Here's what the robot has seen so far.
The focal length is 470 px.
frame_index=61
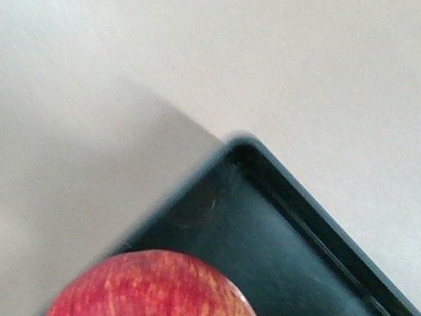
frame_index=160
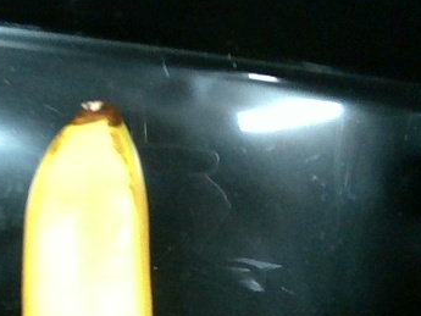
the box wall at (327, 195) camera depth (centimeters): 17.0
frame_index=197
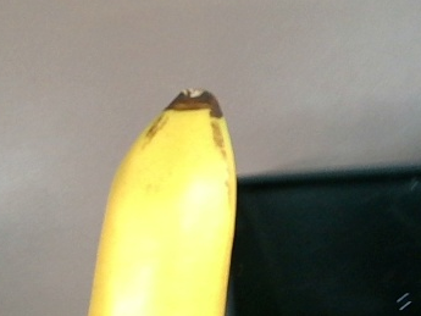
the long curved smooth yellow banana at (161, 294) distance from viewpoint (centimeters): 11.7
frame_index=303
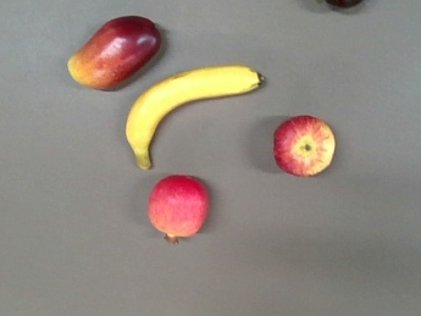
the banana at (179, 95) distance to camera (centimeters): 59.0
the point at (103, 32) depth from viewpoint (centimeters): 57.5
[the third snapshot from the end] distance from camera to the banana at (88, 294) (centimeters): 12.0
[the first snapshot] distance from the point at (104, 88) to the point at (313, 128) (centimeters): 16.1
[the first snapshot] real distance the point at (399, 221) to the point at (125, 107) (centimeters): 22.9
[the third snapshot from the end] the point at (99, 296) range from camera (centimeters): 12.1
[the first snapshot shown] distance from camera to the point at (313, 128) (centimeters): 36.7
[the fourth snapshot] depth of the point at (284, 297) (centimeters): 64.6
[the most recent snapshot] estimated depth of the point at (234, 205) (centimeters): 63.6
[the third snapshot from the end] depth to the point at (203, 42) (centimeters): 15.6
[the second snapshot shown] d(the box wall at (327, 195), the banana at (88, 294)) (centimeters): 9.2
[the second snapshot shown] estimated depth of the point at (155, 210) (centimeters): 16.3
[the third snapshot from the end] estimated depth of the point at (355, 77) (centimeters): 17.1
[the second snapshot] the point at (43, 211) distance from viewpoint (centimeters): 12.3
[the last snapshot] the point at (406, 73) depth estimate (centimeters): 60.6
